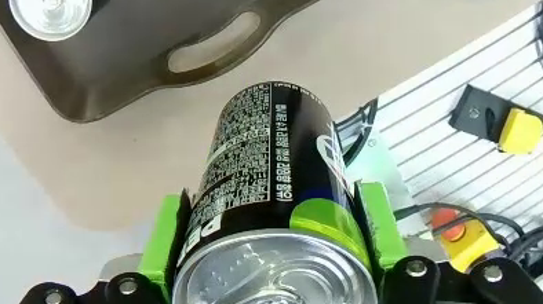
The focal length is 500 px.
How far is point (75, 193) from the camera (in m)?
0.445
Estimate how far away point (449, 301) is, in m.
0.099
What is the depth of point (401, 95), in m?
0.613
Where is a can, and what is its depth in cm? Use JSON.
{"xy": [274, 296], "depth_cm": 10.9}
